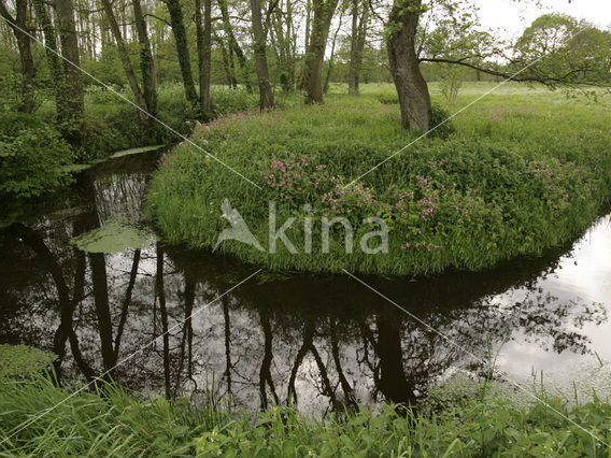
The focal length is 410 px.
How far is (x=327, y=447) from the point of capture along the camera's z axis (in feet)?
7.75

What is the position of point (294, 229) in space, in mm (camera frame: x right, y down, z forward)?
(-184, 8, 6604)

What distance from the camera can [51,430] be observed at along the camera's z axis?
283 cm

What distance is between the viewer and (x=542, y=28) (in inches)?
349

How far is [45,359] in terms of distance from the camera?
14.4 ft

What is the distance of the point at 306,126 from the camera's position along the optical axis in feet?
31.0

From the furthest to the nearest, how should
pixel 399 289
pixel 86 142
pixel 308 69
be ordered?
pixel 308 69
pixel 86 142
pixel 399 289

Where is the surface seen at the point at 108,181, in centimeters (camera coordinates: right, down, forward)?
(-565, -137, 1158)

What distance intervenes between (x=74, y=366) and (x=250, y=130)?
251 inches

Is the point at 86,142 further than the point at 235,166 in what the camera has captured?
Yes

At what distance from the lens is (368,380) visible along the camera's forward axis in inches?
163

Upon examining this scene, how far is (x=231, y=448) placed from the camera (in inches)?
95.5

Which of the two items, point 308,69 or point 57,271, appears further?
point 308,69

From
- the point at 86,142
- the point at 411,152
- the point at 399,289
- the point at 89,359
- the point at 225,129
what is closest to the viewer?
the point at 89,359

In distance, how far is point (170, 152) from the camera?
38.6 feet

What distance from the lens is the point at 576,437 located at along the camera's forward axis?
248 centimetres

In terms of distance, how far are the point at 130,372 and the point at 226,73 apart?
24335 millimetres

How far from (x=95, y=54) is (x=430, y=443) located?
40.7 m

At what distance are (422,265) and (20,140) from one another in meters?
7.99

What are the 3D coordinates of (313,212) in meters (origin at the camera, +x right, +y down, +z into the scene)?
(0.13, -0.27, 6.63)

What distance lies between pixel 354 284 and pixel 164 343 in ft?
9.09

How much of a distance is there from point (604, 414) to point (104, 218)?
8831mm

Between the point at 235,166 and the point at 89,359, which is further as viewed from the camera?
the point at 235,166
